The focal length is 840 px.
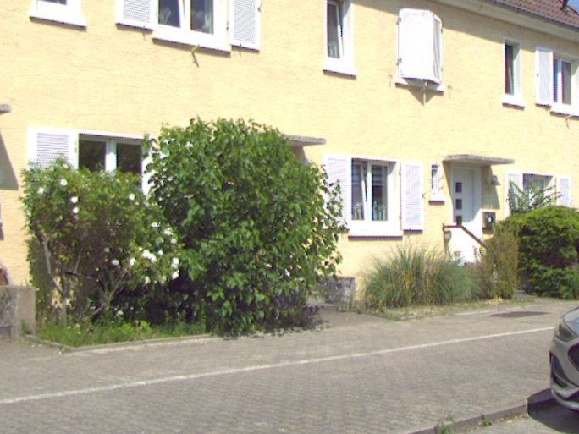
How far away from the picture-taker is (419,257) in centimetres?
1470

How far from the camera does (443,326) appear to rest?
39.4 ft

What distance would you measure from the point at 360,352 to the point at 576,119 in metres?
13.5

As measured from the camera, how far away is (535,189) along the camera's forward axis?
19.1 meters

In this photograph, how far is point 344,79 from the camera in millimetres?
15585

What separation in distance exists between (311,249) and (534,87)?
9.93m

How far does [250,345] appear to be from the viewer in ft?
32.5

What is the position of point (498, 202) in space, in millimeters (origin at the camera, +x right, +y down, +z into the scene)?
(4615, -311, 18663)

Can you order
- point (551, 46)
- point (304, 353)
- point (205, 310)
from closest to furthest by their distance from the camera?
point (304, 353)
point (205, 310)
point (551, 46)

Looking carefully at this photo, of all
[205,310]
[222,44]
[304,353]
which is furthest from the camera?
[222,44]

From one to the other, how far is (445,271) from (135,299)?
5807mm

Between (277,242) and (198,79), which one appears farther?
(198,79)

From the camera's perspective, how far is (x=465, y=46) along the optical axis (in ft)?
59.1

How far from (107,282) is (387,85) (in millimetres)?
7251

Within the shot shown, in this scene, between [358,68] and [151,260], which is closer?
[151,260]

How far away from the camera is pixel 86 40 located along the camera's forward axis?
39.8ft

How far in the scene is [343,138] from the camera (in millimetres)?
15557

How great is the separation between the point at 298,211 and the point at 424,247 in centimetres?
440

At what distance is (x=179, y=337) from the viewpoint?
403 inches

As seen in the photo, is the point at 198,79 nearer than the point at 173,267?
No

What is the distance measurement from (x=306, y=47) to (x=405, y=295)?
4556 mm

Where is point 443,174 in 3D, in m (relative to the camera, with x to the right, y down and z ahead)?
(3.19, -0.84, 17.45)

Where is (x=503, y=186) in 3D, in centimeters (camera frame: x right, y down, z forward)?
(477, -66, 1883)
